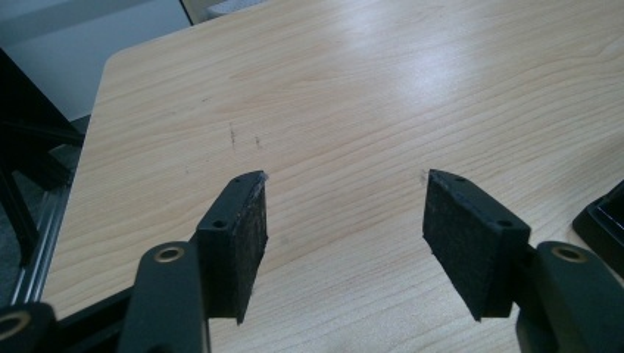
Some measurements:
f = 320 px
Input: Tell me if the surface at [551, 239] is beyond 8 cm from the camera. Return a boolean.
Output: true
Input: Who's closer to the camera, the surface at [168, 111] or the surface at [518, 97]?
Output: the surface at [518, 97]
Input: distance camera the surface at [86, 88]
Output: 129.8 cm
Input: please estimate depth for the surface at [177, 44]
Output: 43.4 cm
Input: What's the distance to the surface at [33, 124] from the camera position?
Output: 109.2 cm
Input: The surface at [518, 97] from the surface at [86, 88], distance?
Output: 154.1 cm
